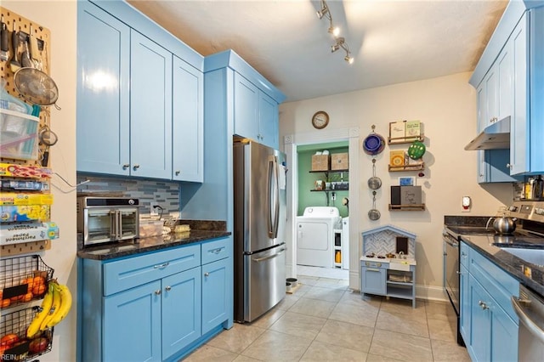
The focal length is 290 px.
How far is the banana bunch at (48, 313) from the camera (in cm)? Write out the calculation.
Edges: (56, 280), (28, 338)
Real size ≈ 31.3 cm
Size in pixels = √((56 − 28)² + (338 − 280)²) = 64 px
Depth = focal length × real size / size in pixels = 290 × 31.3 / 64 = 141.8 cm
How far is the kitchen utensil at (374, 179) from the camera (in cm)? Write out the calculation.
Edges: (374, 158), (374, 191)
Real size ≈ 40.3 cm
Size in pixels = 191 − 158 = 33 px
Depth = focal length × real size / size in pixels = 290 × 40.3 / 33 = 354.2 cm
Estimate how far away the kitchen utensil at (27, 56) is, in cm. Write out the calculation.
Edges: (24, 42), (31, 67)
Real size ≈ 13.0 cm
Size in pixels = √((31 − 24)² + (67 − 42)²) = 26 px
Depth = focal length × real size / size in pixels = 290 × 13.0 / 26 = 145.0 cm
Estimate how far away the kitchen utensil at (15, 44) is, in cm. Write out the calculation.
Edges: (13, 22), (16, 70)
Real size ≈ 23.1 cm
Size in pixels = √((16 − 13)² + (70 − 22)²) = 48 px
Depth = focal length × real size / size in pixels = 290 × 23.1 / 48 = 139.6 cm
